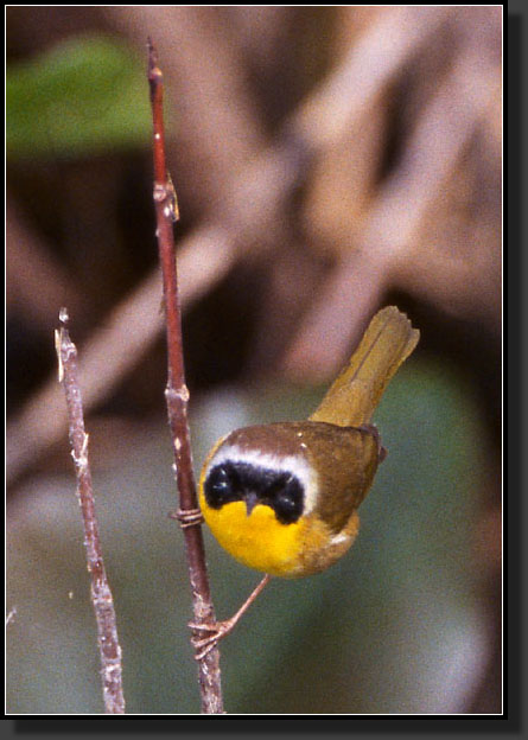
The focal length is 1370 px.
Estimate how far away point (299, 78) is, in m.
0.459
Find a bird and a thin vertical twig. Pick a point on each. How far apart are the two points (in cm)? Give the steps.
Bird: at (304, 470), depth ~ 34.3 cm
Thin vertical twig: at (182, 391), depth ~ 26.9 cm
Offset across the image ~ 3.3 cm
Depth offset = 34.3 - 26.9 = 7.4 cm
Distance = sqrt(offset across the image**2 + depth offset**2) = sqrt(3.3**2 + 7.4**2) = 8.1 cm
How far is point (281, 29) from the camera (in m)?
0.466
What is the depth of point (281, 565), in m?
0.335
